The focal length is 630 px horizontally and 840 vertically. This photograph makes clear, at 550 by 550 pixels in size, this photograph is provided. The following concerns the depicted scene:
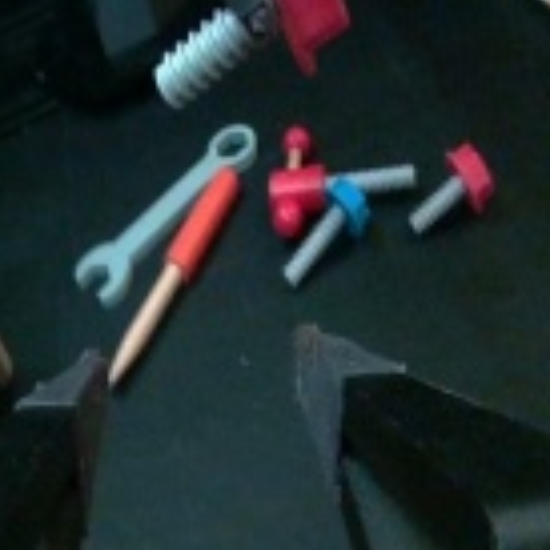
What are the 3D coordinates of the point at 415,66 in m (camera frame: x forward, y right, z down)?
(0.543, 0.115, -0.131)

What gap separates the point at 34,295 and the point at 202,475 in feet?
0.69

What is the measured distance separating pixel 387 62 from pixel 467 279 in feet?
0.67

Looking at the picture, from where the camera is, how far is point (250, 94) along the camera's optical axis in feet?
1.89

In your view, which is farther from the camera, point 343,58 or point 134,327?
point 343,58

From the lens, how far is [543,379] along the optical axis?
36.0cm

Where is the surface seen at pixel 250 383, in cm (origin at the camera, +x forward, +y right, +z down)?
(40.0, -1.6, 5.1)

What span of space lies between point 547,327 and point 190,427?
0.21 metres

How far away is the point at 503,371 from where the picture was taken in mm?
367

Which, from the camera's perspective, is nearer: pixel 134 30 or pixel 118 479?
pixel 118 479

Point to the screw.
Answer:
(206, 58)

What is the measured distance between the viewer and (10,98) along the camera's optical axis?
66.7 centimetres

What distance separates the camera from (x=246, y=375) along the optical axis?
0.40 metres

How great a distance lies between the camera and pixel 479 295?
1.309 feet

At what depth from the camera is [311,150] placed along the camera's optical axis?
513mm

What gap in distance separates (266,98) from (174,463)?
0.28 m

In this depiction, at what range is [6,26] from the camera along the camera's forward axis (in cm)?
75.1

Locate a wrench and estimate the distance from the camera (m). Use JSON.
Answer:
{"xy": [178, 186], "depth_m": 0.514}
